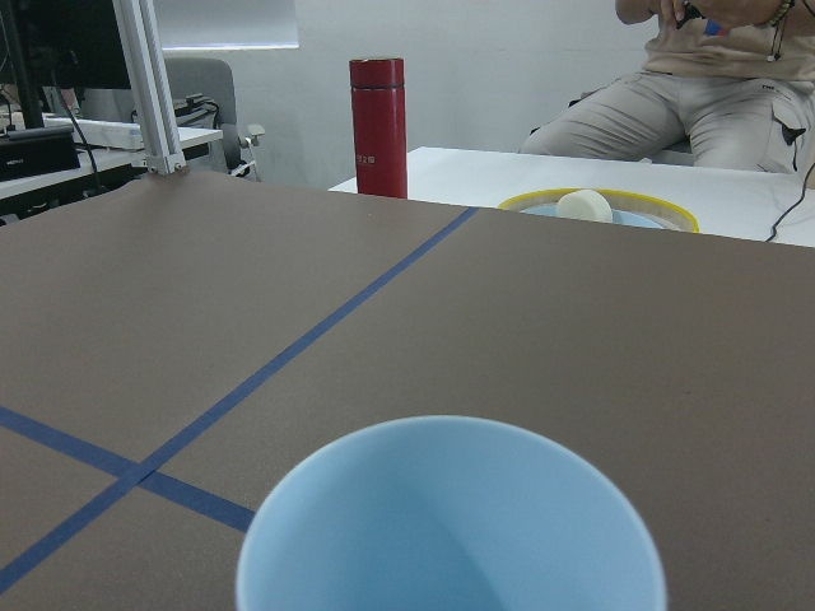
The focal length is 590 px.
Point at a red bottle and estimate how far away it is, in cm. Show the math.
Position in the image: (378, 127)
Edges: (353, 129), (406, 127)
Size in the image = sqrt((406 - 353)**2 + (129 - 127)**2) = 53 px
True size ~ 6.4 cm
Depth = focal length * true size / size in the image = 590 * 6.4 / 53 = 71.2 cm
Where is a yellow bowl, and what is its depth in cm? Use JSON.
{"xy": [655, 209], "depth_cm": 69.5}
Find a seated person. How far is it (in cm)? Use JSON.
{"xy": [713, 77], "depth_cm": 127.5}
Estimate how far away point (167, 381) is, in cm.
32.2
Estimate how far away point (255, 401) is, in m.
0.302
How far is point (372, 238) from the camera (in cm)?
50.7
